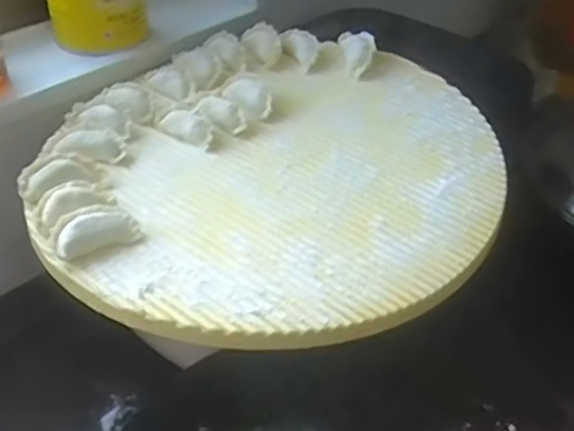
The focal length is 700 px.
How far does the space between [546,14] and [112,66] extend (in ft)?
2.426

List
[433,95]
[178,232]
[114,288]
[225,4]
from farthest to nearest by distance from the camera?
[225,4]
[433,95]
[178,232]
[114,288]

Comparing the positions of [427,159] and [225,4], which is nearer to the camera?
[427,159]

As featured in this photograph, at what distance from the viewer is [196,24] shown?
915 mm

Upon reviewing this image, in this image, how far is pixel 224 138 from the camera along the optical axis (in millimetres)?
638

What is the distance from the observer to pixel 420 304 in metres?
0.489

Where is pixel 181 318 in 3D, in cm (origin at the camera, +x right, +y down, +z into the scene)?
(-7.1, 7.0, 47.4)

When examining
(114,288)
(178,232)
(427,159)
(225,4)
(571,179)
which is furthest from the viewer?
(225,4)

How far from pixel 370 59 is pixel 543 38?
560 millimetres

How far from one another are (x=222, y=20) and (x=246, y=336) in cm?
54.2

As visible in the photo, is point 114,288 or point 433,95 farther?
point 433,95

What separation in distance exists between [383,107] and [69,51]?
0.328 m

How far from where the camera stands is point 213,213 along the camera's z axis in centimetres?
56.4

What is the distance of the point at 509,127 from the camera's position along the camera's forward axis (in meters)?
0.827

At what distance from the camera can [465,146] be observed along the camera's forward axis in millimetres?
615

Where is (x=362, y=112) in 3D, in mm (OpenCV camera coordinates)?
(70, -96, 662)

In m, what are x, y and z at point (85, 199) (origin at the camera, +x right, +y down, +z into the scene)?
(-0.154, -0.012, 0.545)

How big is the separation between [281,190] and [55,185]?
0.184 metres

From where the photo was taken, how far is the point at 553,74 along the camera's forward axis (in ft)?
3.736

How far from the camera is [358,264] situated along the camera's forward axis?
0.516m

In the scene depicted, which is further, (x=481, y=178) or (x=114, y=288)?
(x=481, y=178)

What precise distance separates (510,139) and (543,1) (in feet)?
1.371

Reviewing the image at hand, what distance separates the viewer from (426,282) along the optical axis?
49.9 centimetres
